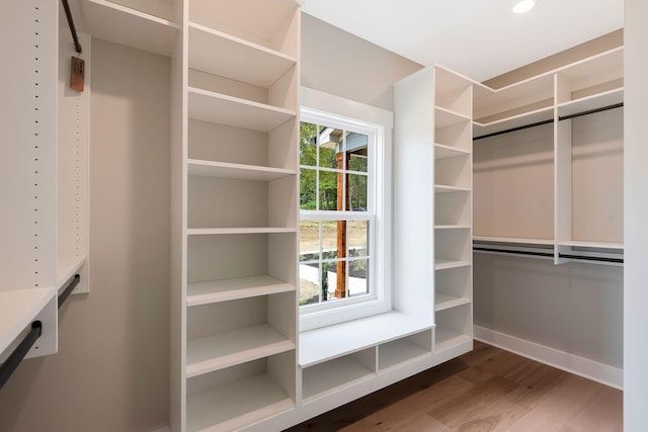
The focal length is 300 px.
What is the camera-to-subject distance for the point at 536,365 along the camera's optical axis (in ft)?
8.54

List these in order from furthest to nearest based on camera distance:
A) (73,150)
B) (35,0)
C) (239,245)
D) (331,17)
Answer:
(331,17), (239,245), (73,150), (35,0)

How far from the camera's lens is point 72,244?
55.4 inches

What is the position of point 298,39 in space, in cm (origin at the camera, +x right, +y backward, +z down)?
(-14, -162, -96)

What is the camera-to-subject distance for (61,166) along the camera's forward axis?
138cm

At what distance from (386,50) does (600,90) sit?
173 centimetres

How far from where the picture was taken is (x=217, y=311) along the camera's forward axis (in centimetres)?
175

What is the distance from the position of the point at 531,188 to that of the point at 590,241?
631 millimetres

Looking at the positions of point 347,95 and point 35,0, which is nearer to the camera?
point 35,0

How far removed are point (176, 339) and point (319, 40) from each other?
2160 mm

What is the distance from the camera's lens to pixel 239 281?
5.68 ft

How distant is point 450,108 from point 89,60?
2.60 metres

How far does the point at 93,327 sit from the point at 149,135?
1.02 m

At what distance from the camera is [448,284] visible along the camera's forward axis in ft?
8.75

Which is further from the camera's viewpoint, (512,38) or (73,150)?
(512,38)

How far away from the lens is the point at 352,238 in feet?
8.20

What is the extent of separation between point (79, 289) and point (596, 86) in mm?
3767

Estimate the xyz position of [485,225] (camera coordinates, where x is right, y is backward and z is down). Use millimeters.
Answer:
(1688, -3119, 95)

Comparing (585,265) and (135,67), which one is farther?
(585,265)

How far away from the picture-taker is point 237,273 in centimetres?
181

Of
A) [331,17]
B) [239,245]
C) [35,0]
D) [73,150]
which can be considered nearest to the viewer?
[35,0]

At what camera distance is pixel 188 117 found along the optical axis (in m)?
1.67

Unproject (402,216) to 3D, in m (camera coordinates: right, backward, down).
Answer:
(0.66, -2.51, 0.00)
